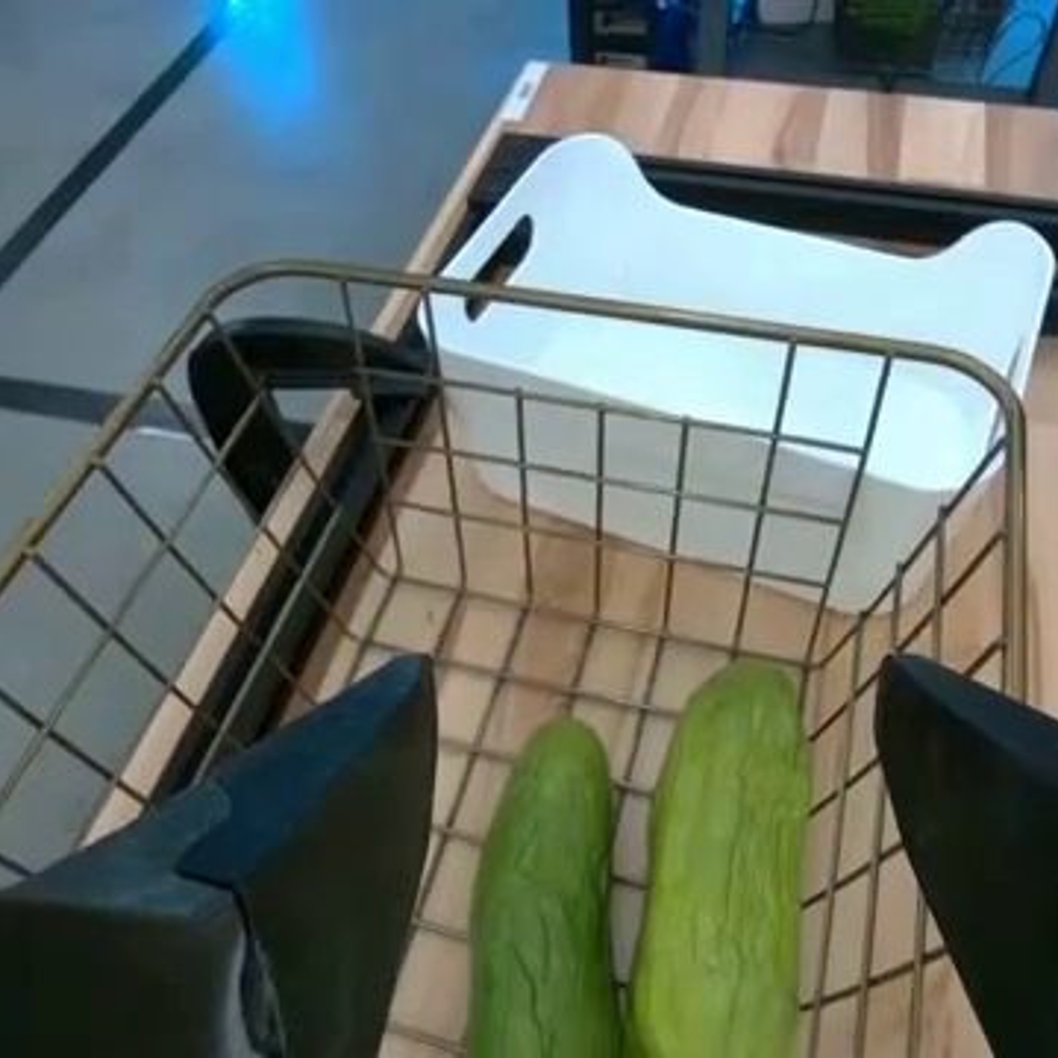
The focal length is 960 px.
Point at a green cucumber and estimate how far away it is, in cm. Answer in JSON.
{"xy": [545, 1009], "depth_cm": 23.4}
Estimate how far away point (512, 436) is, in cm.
32.2
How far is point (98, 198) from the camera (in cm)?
203.8
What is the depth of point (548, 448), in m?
0.32
